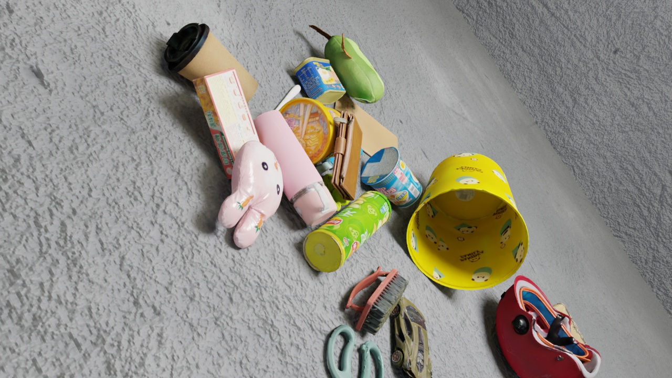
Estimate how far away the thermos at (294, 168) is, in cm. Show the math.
Opposite edges: (262, 113), (324, 221)
Physical span across the view ≈ 20.4 cm
Span in the image = sqrt((324 - 262)^2 + (221 - 113)^2) = 125 px
Focal length ≈ 480 px
Distance from the camera = focal length * physical span / span in the image = 480 * 20.4 / 125 = 78.3 cm
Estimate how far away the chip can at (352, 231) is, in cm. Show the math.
Opposite edges: (307, 262), (389, 202)
Physical span across the view ≈ 17.7 cm
Span in the image = sqrt((389 - 307)^2 + (262 - 202)^2) = 102 px
Distance from the camera = focal length * physical span / span in the image = 480 * 17.7 / 102 = 83.3 cm
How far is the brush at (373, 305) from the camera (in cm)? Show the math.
Opposite edges: (395, 269), (355, 329)
Physical span across the view ≈ 12.1 cm
Span in the image = sqrt((395 - 355)^2 + (329 - 269)^2) = 72 px
Distance from the camera = focal length * physical span / span in the image = 480 * 12.1 / 72 = 80.7 cm
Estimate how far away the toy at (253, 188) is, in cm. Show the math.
Opposite edges: (266, 147), (236, 246)
Physical span across the view ≈ 15.1 cm
Span in the image = sqrt((266 - 236)^2 + (246 - 147)^2) = 103 px
Distance from the camera = focal length * physical span / span in the image = 480 * 15.1 / 103 = 70.4 cm
